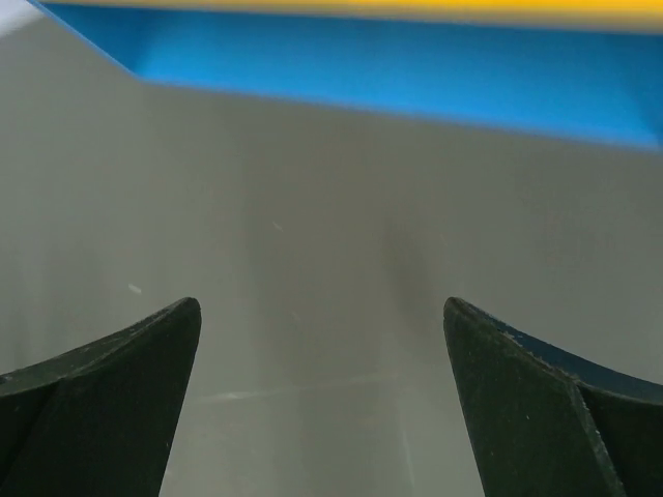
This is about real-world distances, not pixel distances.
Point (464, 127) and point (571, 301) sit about 161 mm from each other.
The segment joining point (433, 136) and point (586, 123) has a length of 114 mm.
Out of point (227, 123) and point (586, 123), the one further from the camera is point (227, 123).
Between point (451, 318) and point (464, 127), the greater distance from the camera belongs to point (464, 127).
